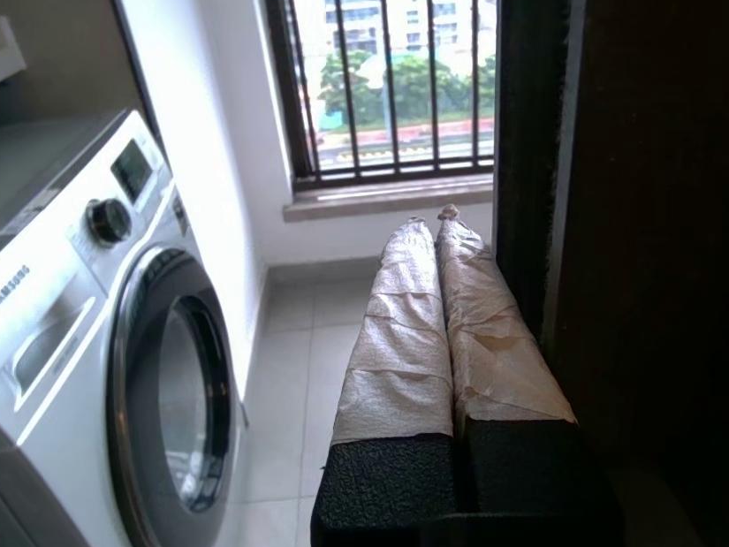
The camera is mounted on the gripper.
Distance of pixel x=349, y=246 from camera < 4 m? Yes.
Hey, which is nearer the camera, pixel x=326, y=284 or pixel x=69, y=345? Pixel x=69, y=345.
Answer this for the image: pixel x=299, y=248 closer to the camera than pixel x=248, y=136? No.
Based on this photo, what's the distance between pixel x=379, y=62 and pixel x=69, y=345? About 1.43 m.
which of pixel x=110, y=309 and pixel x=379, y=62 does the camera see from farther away Pixel x=379, y=62.
